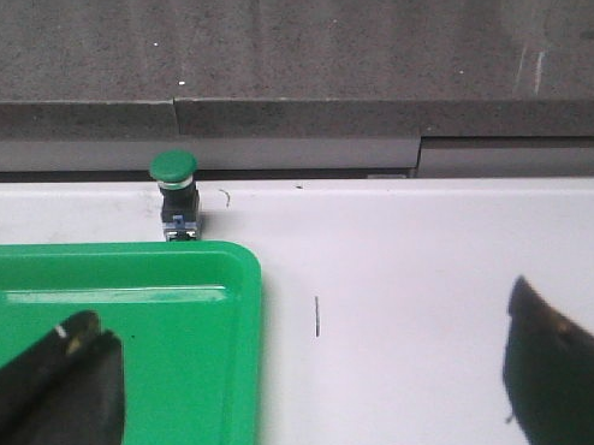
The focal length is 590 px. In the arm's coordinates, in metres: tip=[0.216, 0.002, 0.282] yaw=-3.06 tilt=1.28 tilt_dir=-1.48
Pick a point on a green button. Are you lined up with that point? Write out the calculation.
Green button: pixel (173, 195)
Where the gripper would land if lowered vertically: below the image
Error right in the image ≈ -0.113 m
Error up in the image ≈ 0.308 m
Image right, in the arm's axes = (cos(yaw), sin(yaw)) = (cos(-3.06), sin(-3.06)) = (-0.997, -0.082)
Image up, in the arm's axes = (-sin(yaw), cos(yaw)) = (0.082, -0.997)
Move = error right × image right + error up × image up = -0.113 × (-0.997, -0.082) + 0.308 × (0.082, -0.997) = (0.138, -0.298) m
Goal = tip + move = (0.216, 0.002) + (0.138, -0.298) = (0.354, -0.296) m
Distance to move = √(0.138² + (-0.298)²) = 0.328 m
Lined up (within 0.02 m)? 0.328 ≥ 0.02, so no
